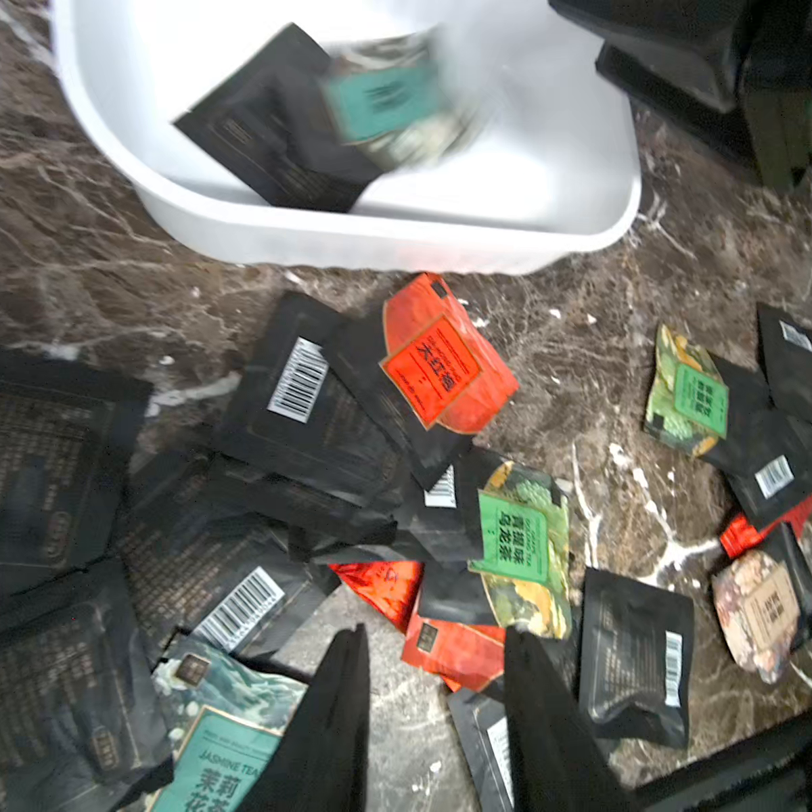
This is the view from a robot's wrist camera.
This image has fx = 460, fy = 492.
> Which of the barcode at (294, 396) or the green sachet at (687, 413) would a ball rolled straight from the camera at constant speed take longer to hit, if aimed at each in turn?
the green sachet
> If the wrist camera were remounted upside down, on which side of the gripper would the barcode show up in its photos, left or right?
right
> A robot must reject the incorrect claim about distance to the camera. Which does it reject: the barcode is nearer or the green sachet at (687, 413) is nearer?
the green sachet is nearer
> If horizontal pixel positions are counted from the image's right edge, is the green sachet at (687, 413)'s value larger or smaller than the gripper's?
smaller
> If every pixel's x is replaced by the image width minus x, which side of the barcode does the green sachet at (687, 413) land on, left or right?
left
